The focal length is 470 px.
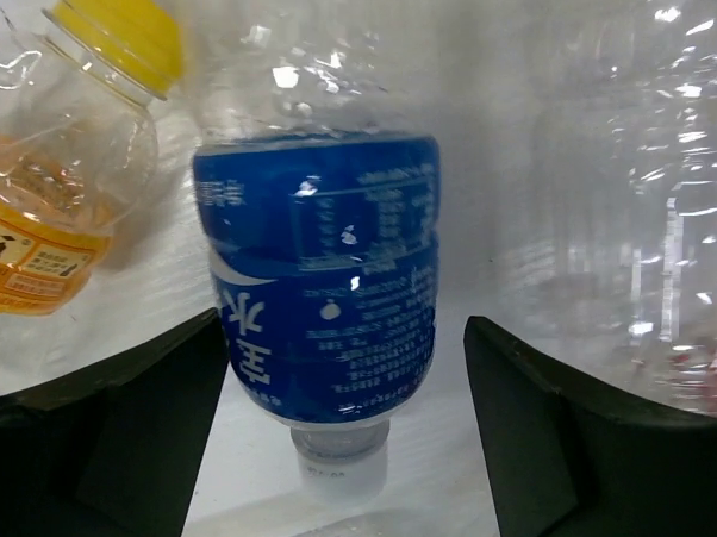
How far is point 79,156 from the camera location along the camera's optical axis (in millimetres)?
152

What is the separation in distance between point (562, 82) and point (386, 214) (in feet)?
0.317

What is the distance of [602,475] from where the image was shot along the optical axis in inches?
2.48

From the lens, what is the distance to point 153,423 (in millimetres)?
98

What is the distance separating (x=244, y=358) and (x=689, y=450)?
0.294 feet

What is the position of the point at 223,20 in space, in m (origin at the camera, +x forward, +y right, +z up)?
(0.144, -0.042, 0.076)

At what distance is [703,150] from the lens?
15.9 cm

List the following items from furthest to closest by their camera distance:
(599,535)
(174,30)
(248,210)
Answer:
(174,30)
(248,210)
(599,535)

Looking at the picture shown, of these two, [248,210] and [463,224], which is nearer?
[248,210]

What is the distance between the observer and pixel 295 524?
0.203 m

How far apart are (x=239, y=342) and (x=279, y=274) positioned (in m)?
0.025

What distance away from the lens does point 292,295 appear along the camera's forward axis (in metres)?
0.098

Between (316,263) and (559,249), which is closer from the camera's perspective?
(316,263)

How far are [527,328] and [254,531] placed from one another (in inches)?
5.78

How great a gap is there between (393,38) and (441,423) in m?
0.144

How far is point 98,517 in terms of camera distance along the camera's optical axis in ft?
0.259

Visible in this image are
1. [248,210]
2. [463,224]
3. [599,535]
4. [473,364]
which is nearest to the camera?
[599,535]

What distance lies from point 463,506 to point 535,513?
13.0 cm

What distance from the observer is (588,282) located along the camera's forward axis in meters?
0.173

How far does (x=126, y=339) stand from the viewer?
17.5 cm

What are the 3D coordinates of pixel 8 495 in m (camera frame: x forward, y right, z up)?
(0.061, -0.046, -0.030)

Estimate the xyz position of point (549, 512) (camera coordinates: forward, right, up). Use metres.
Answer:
(0.080, 0.033, -0.043)

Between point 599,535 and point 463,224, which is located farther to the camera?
point 463,224
